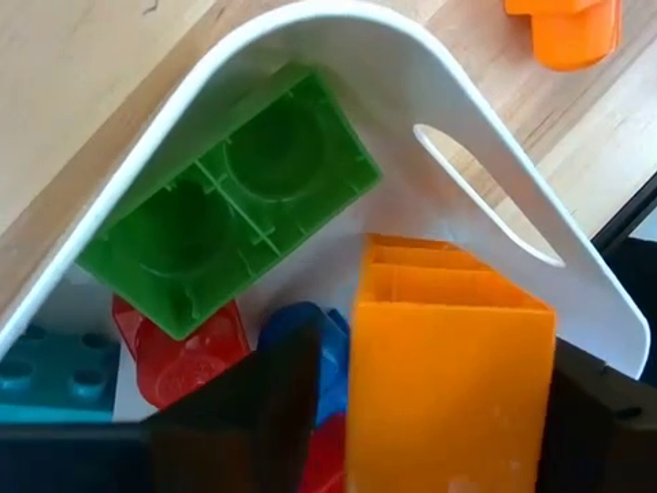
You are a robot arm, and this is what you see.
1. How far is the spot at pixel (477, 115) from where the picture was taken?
6.7 cm.
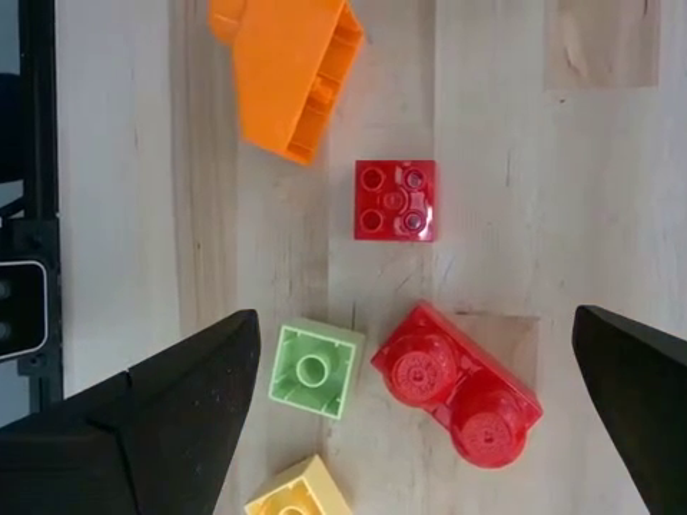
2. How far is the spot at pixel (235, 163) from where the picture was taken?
21.8 cm.
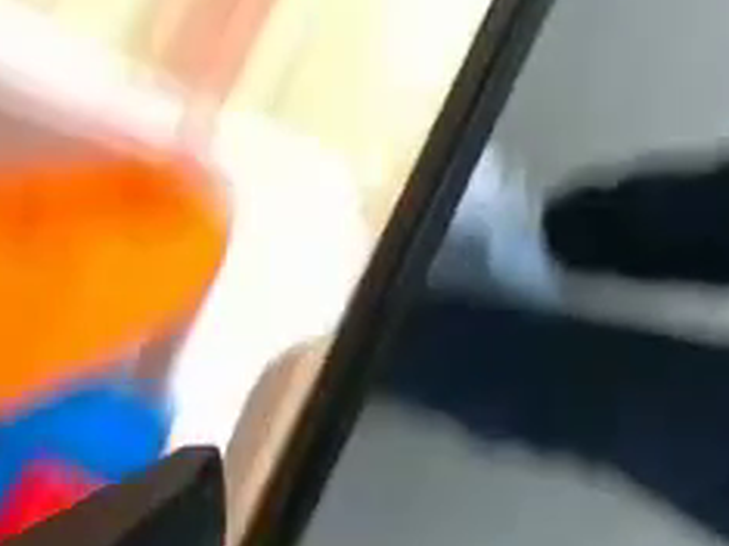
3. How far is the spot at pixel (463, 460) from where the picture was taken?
142.7 cm.
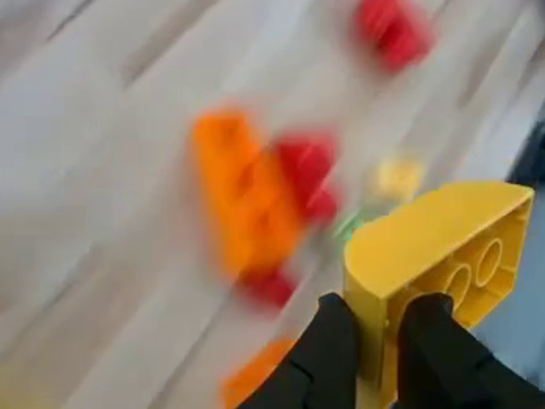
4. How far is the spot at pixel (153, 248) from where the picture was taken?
30.7 cm.
